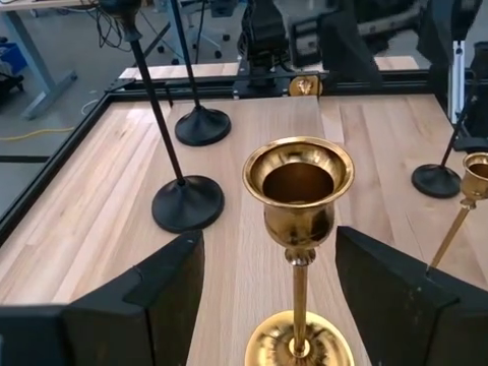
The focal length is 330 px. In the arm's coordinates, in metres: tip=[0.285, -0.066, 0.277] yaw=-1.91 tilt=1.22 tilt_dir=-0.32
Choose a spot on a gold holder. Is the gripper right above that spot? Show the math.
Gold holder: pixel (299, 173)
Where the gripper would land: (273, 243)
Error right in the picture ≈ 0.012 m
Error up in the picture ≈ 0.024 m
Picture right, in the arm's axes = (cos(yaw), sin(yaw)) = (cos(-1.91), sin(-1.91)) = (-0.333, -0.943)
Picture up, in the arm's axes = (-sin(yaw), cos(yaw)) = (0.943, -0.333)
Move = error right · picture right + error up · picture up = 0.012 · (-0.333, -0.943) + 0.024 · (0.943, -0.333) = (0.019, -0.019) m
Goal = tip + move = (0.285, -0.066) + (0.019, -0.019) = (0.304, -0.085) m
Distance to move = √(0.019² + (-0.019)²) = 0.027 m
Lined up (within 0.02 m)? 0.027 ≥ 0.02, so no
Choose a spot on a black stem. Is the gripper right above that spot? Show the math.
Black stem: pixel (136, 50)
Where the gripper would land: (273, 243)
Error right in the picture ≈ -0.077 m
Error up in the picture ≈ 0.147 m
Picture right, in the arm's axes = (cos(yaw), sin(yaw)) = (cos(-1.91), sin(-1.91)) = (-0.333, -0.943)
Picture up, in the arm's axes = (-sin(yaw), cos(yaw)) = (0.943, -0.333)
Move = error right · picture right + error up · picture up = -0.077 · (-0.333, -0.943) + 0.147 · (0.943, -0.333) = (0.164, 0.024) m
Goal = tip + move = (0.285, -0.066) + (0.164, 0.024) = (0.449, -0.042) m
Distance to move = √(0.164² + 0.024²) = 0.166 m
Lined up (within 0.02 m)? 0.166 ≥ 0.02, so no
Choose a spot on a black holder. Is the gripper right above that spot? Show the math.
Black holder: pixel (202, 127)
Where the gripper would land: (273, 243)
Error right in the picture ≈ -0.065 m
Error up in the picture ≈ 0.274 m
Picture right, in the arm's axes = (cos(yaw), sin(yaw)) = (cos(-1.91), sin(-1.91)) = (-0.333, -0.943)
Picture up, in the arm's axes = (-sin(yaw), cos(yaw)) = (0.943, -0.333)
Move = error right · picture right + error up · picture up = -0.065 · (-0.333, -0.943) + 0.274 · (0.943, -0.333) = (0.280, -0.030) m
Goal = tip + move = (0.285, -0.066) + (0.280, -0.030) = (0.565, -0.096) m
Distance to move = √(0.280² + (-0.030)²) = 0.282 m
Lined up (within 0.02 m)? 0.282 ≥ 0.02, so no
